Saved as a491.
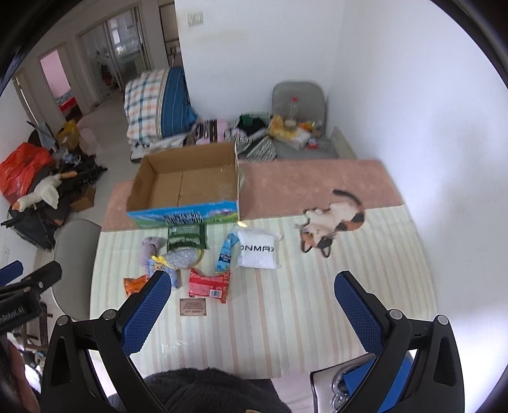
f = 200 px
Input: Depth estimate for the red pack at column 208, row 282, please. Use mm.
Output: 477 millimeters
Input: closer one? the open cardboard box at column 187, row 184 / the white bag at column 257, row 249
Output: the white bag
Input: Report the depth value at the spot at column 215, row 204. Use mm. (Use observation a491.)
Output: 501 millimeters
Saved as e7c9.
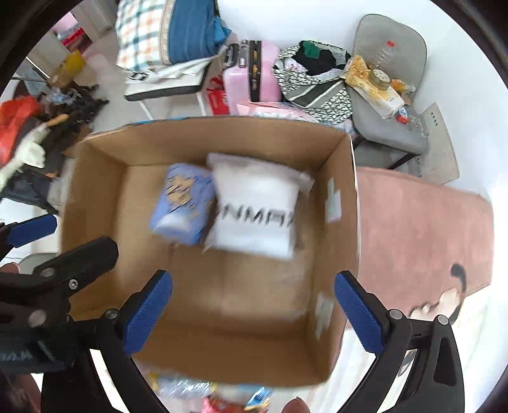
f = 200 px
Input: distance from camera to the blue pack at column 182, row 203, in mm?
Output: 231 millimeters
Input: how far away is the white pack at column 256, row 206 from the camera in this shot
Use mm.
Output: 193 millimeters
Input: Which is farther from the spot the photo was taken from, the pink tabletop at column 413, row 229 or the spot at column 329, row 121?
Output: the spot at column 329, row 121
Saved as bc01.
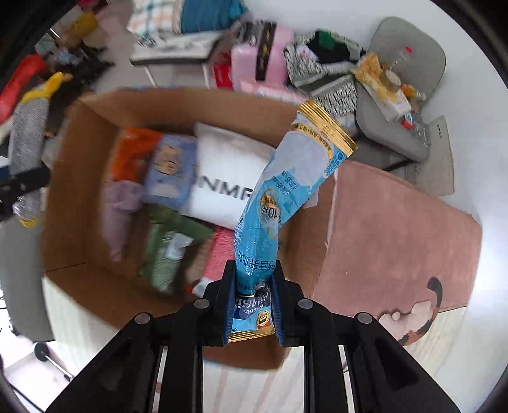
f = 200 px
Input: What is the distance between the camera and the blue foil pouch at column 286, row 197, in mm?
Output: 102 millimeters
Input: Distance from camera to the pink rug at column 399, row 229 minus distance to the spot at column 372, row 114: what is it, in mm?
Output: -305 millimeters
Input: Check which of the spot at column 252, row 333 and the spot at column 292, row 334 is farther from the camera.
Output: the spot at column 252, row 333
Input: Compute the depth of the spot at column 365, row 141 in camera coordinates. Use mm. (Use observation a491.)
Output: 876 millimeters
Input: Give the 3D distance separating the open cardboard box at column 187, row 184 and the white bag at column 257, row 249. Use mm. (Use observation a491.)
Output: 354 millimeters
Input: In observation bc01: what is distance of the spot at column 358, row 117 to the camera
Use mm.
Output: 606 millimeters
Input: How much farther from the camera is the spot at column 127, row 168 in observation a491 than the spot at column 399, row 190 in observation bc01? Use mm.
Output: 1464 millimeters
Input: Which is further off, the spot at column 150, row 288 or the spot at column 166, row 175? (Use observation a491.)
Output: the spot at column 166, row 175
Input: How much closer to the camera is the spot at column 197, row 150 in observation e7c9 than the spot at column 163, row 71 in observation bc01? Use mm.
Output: 777 millimeters
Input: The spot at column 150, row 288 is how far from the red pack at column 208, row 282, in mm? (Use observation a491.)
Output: 416 millimeters
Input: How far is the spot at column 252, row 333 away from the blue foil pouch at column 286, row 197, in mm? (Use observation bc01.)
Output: 86 millimeters
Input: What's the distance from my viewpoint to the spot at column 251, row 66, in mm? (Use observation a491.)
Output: 982 millimeters
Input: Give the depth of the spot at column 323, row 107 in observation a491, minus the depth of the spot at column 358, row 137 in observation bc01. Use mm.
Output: 518 millimeters
